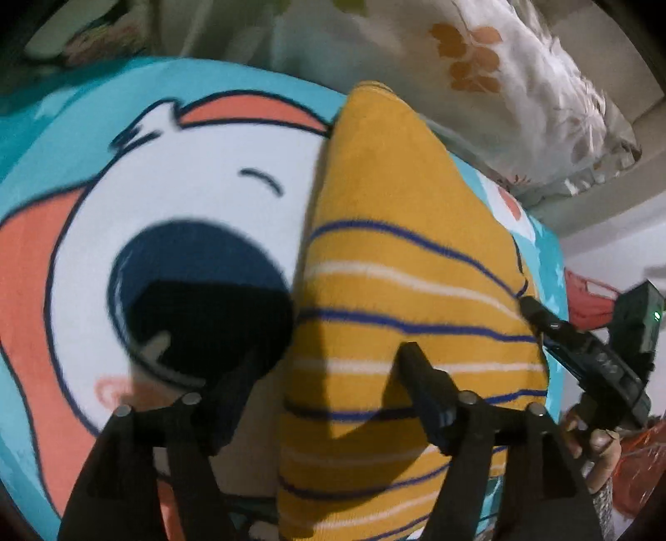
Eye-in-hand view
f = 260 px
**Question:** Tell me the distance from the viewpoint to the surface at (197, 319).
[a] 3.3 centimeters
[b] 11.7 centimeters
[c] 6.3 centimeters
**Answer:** b

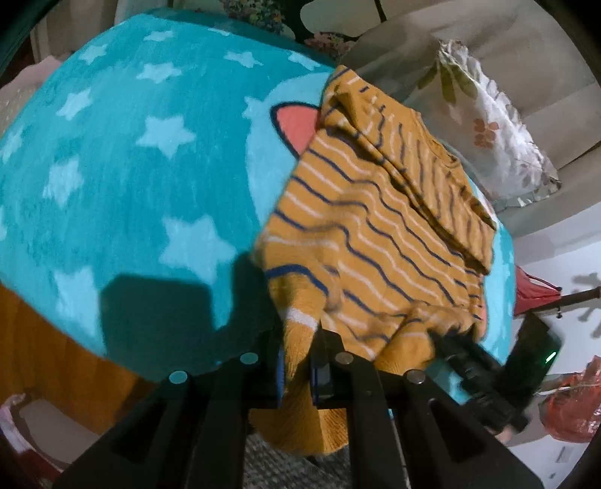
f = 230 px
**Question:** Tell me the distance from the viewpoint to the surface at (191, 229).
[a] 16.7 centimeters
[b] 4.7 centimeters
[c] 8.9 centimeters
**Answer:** a

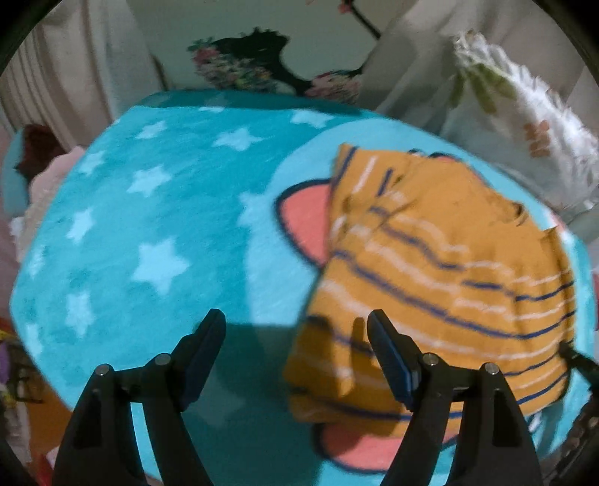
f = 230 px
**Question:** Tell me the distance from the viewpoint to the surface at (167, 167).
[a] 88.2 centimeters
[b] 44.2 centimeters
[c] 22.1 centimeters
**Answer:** c

